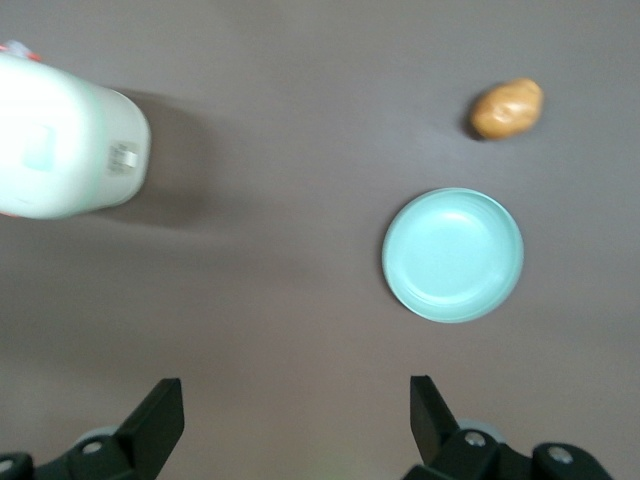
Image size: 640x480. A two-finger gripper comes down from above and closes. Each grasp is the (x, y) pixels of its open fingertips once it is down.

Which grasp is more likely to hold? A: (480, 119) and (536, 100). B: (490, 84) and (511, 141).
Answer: B

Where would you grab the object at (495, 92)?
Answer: [[493, 81], [511, 142]]

